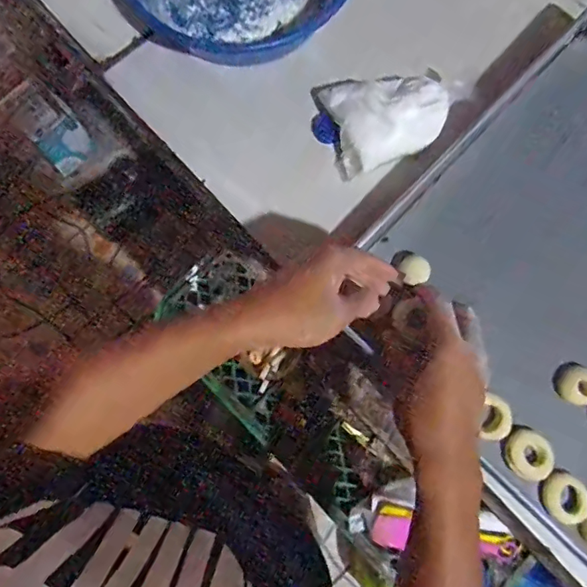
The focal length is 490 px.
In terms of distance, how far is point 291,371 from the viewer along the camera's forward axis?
2.201 ft

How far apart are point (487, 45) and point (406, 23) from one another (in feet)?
0.434

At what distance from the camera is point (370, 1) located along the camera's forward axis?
77.4cm

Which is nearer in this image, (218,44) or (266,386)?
(218,44)

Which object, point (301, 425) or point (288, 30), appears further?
point (301, 425)

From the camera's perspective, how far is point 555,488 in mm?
482

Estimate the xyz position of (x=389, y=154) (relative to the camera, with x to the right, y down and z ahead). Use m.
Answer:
(0.103, -0.150, 0.524)

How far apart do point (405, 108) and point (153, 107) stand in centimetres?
33.1

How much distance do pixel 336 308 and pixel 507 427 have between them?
0.238m

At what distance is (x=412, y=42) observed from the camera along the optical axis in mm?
785

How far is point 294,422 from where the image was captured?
0.665 meters

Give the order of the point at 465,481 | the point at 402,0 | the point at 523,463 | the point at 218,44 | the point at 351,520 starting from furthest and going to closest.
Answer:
the point at 402,0 → the point at 351,520 → the point at 218,44 → the point at 523,463 → the point at 465,481

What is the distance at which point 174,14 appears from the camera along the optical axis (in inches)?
22.90

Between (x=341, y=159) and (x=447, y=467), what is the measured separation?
0.337m

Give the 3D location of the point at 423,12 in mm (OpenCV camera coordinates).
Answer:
(205, -442, 765)

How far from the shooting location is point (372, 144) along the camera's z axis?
516 millimetres

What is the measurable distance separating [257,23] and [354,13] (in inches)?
11.16

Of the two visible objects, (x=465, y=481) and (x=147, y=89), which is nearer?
(x=465, y=481)

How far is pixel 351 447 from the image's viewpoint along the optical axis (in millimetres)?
653

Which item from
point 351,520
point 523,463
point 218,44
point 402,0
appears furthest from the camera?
point 402,0

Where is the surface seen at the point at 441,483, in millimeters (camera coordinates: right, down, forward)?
(118, 151, 387)

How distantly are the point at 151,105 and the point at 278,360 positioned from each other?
376 mm

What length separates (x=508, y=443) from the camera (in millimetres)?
494
